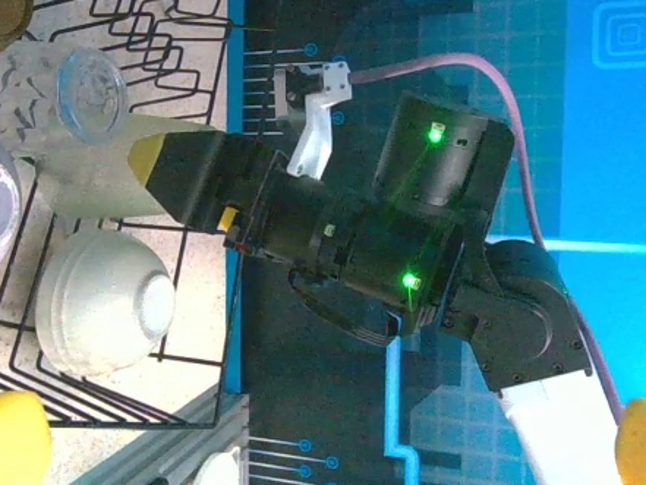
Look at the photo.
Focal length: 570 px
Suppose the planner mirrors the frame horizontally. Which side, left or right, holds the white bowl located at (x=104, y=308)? Right.
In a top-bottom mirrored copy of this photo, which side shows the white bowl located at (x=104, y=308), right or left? Left.
